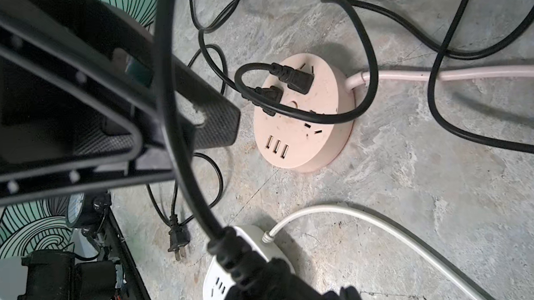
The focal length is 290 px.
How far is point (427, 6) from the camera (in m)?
0.248
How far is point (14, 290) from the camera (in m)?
0.383
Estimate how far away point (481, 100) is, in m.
0.210
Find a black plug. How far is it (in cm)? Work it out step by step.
Location: (294, 77)
Edges: (269, 71), (311, 85)
Apparent size = sqrt((311 - 269)**2 + (85 - 71)**2) = 44 px
Actual size ~ 4.2 cm
Distance from the camera = focal length * actual size / apparent size = 290 * 4.2 / 44 = 27.7 cm
